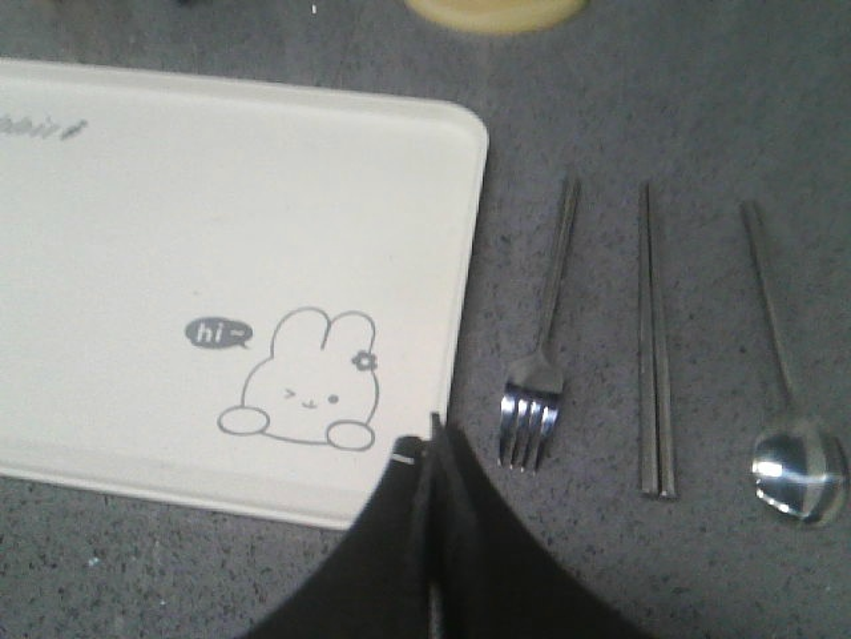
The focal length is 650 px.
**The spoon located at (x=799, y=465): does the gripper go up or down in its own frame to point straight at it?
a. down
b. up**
a.

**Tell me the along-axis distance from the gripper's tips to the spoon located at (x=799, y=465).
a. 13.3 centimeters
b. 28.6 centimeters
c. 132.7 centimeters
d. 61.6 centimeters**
a.

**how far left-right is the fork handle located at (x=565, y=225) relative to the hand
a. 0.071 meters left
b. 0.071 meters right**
b.

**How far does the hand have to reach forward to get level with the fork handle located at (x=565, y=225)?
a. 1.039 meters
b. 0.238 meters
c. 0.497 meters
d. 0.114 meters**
b.

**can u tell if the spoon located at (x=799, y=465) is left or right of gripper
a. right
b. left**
a.

